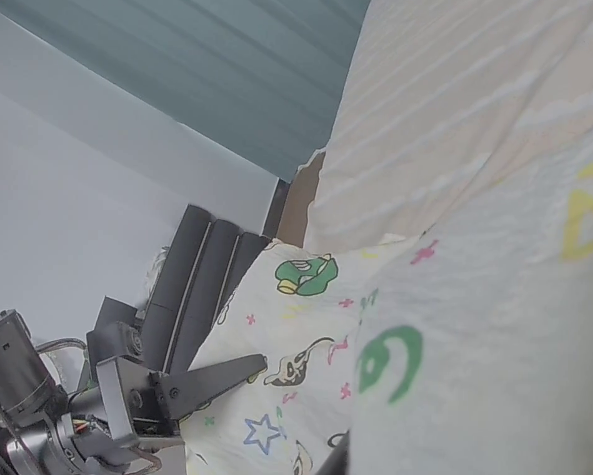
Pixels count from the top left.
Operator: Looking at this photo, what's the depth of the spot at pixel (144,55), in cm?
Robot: Roughly 163.4 centimetres.
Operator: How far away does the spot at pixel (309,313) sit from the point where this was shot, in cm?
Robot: Roughly 26.0 centimetres from the viewpoint.
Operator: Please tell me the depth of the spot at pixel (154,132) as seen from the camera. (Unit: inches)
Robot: 75.2 inches.
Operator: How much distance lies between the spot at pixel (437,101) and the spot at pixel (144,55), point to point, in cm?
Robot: 182.3 centimetres
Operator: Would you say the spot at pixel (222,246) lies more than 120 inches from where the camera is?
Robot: no
